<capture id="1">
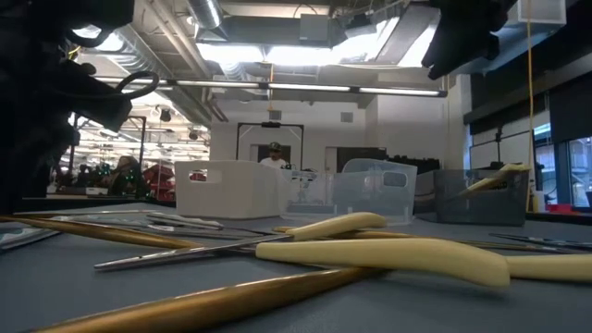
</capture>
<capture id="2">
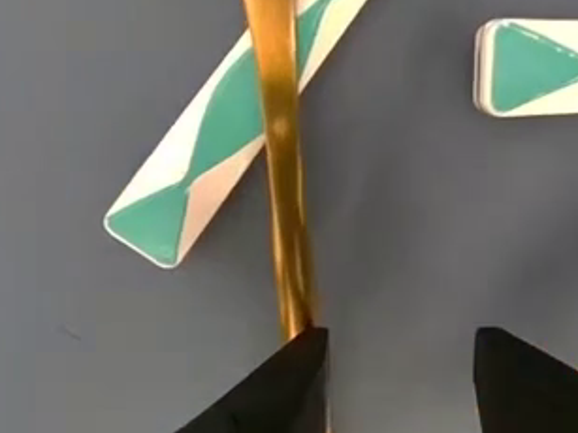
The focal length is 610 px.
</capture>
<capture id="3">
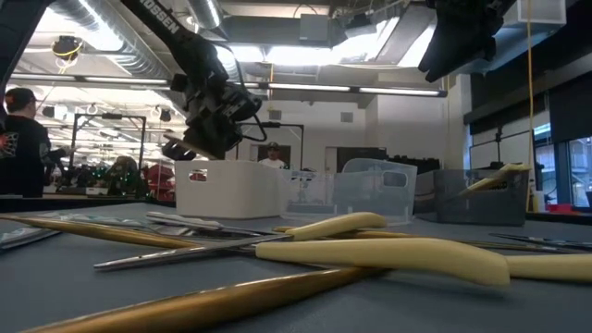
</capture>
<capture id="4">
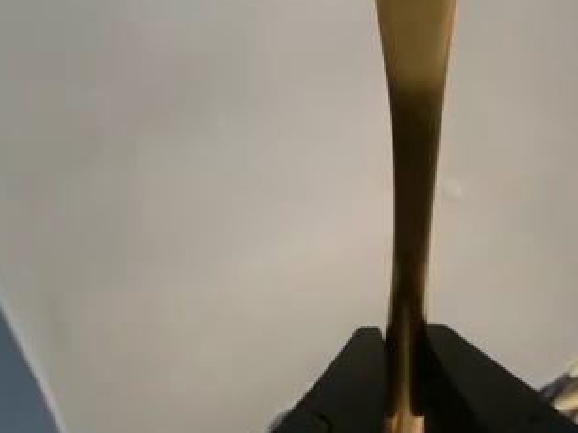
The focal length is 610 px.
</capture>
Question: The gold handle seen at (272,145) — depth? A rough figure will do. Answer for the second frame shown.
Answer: 0.10 m

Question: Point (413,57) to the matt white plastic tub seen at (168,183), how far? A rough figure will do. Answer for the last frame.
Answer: 0.09 m

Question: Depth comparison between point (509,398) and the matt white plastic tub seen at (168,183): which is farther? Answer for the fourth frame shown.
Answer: The matt white plastic tub seen at (168,183)

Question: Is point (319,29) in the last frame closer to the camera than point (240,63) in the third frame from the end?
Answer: Nope

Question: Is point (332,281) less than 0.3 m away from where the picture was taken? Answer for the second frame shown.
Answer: Yep

